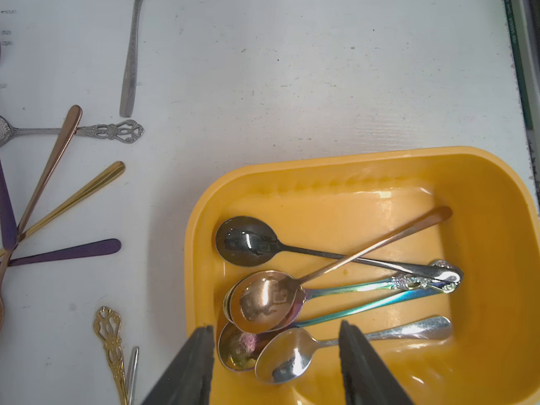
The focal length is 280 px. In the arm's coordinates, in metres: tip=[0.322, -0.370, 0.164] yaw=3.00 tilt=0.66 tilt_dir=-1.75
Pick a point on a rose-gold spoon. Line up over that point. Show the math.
Rose-gold spoon: pixel (266, 302)
Spot straight below the gripper: (255, 275)
Error right in the image ≈ 0.009 m
Error up in the image ≈ -0.019 m
Image right, in the arm's axes = (cos(yaw), sin(yaw)) = (cos(3.00), sin(3.00)) = (-0.990, 0.141)
Image up, in the arm's axes = (-sin(yaw), cos(yaw)) = (-0.141, -0.990)
Move = error right * image right + error up * image up = 0.009 * (-0.990, 0.141) + (-0.019) * (-0.141, -0.990) = (-0.006, 0.020) m
New position = tip + move = (0.322, -0.370) + (-0.006, 0.020) = (0.316, -0.350) m
Length of the move = sqrt((-0.006)^2 + 0.020^2) = 0.021 m
Already lined up (within 0.02 m)? 0.021 >= 0.02, so no
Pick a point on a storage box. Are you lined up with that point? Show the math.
Storage box: pixel (511, 210)
Spot straight below the gripper: (255, 275)
Error right in the image ≈ 0.193 m
Error up in the image ≈ 0.045 m
Image right, in the arm's axes = (cos(yaw), sin(yaw)) = (cos(3.00), sin(3.00)) = (-0.990, 0.141)
Image up, in the arm's axes = (-sin(yaw), cos(yaw)) = (-0.141, -0.990)
Move = error right * image right + error up * image up = 0.193 * (-0.990, 0.141) + 0.045 * (-0.141, -0.990) = (-0.197, -0.017) m
New position = tip + move = (0.322, -0.370) + (-0.197, -0.017) = (0.125, -0.387) m
Length of the move = sqrt((-0.197)^2 + (-0.017)^2) = 0.198 m
Lined up (within 0.02 m)? 0.198 >= 0.02, so no
